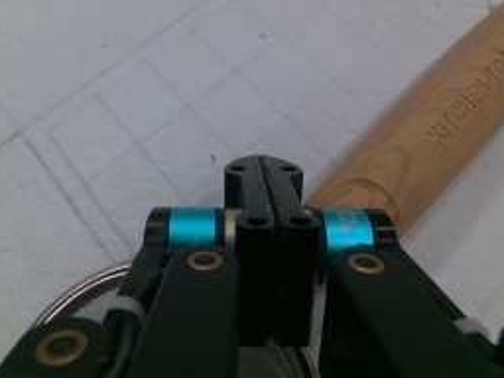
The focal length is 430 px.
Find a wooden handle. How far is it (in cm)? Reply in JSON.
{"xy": [394, 176], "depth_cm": 9.5}
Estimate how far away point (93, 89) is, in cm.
14.0
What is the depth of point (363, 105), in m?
0.129
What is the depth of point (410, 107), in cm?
10.6
